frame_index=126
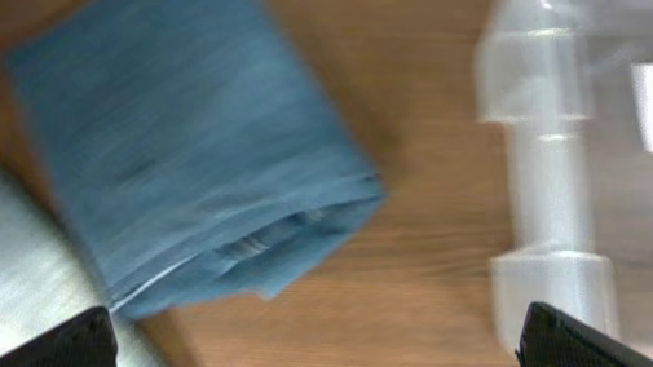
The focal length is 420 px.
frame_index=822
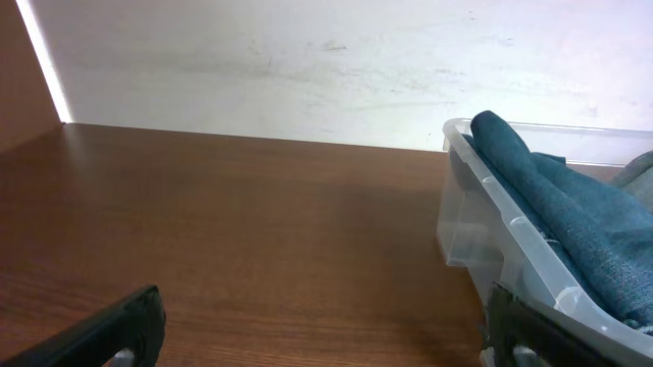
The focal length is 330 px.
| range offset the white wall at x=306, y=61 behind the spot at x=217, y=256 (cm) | 21.3 |
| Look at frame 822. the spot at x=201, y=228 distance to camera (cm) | 39.1 |
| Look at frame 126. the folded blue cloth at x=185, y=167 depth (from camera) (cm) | 26.9 |
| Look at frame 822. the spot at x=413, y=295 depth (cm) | 32.2 |
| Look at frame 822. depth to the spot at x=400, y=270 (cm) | 35.1 |
